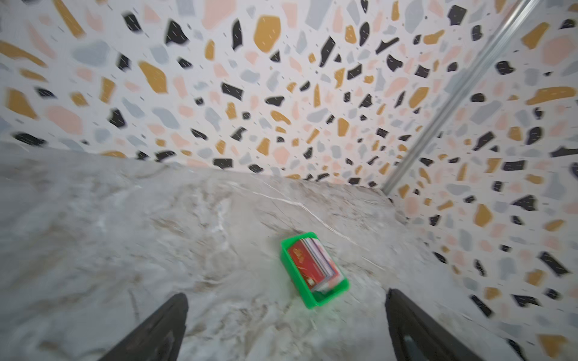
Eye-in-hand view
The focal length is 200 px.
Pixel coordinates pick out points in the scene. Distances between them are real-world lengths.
point-to-point distance point (519, 57)–point (417, 190) = 42.2 centimetres
distance between point (470, 218) and point (523, 174) = 16.1 centimetres
point (519, 57) vs point (116, 254) closest = point (116, 254)
distance camera to point (370, 37) = 49.5 centimetres
farther target (point (523, 174), point (470, 218)) = point (470, 218)
